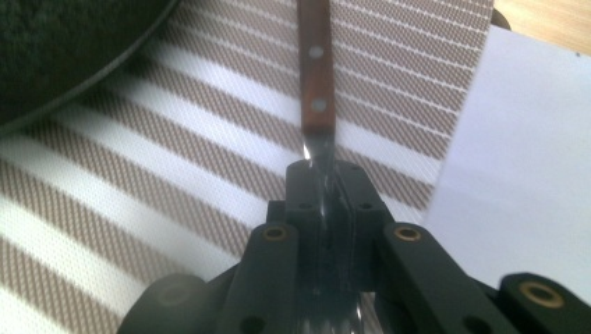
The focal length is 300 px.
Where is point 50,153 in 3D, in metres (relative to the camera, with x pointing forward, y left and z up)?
(0.120, 0.097, 0.005)

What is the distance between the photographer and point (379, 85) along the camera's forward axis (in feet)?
0.430

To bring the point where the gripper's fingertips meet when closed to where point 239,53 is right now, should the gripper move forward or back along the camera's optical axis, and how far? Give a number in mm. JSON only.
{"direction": "forward", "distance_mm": 26}

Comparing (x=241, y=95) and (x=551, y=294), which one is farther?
(x=241, y=95)

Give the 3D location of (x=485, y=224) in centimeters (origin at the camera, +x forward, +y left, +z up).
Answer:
(10.7, -6.8, -2.1)

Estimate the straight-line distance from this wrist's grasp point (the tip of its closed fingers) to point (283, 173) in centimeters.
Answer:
1.4

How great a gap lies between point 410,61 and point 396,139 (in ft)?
0.135

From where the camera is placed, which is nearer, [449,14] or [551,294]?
[551,294]

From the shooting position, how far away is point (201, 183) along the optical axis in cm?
11.4

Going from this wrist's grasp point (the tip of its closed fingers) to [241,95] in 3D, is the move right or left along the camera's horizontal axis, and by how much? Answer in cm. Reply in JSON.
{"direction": "left", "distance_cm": 3.2}

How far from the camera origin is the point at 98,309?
98mm

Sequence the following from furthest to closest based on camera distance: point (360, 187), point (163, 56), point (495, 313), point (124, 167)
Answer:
point (163, 56) > point (124, 167) > point (360, 187) > point (495, 313)

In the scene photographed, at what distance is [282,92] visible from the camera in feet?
0.426

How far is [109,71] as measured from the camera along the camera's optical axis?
0.351ft

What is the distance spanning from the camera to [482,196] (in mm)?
111

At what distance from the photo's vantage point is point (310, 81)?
0.381ft

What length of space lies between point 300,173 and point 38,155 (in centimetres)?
10.7

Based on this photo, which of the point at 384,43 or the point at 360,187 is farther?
the point at 384,43

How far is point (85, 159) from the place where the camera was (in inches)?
4.67

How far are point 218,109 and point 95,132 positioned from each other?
0.166 feet

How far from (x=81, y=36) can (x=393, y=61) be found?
13.7 cm

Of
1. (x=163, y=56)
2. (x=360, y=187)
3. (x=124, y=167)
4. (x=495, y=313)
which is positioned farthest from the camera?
(x=163, y=56)

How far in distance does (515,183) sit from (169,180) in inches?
5.15

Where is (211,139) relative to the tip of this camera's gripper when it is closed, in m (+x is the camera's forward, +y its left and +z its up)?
(0.009, 0.042, 0.017)

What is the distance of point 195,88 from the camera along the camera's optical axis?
131mm

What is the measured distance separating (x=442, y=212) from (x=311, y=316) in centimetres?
6.1

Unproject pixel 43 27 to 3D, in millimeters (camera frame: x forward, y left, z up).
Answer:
(136, 114, 63)
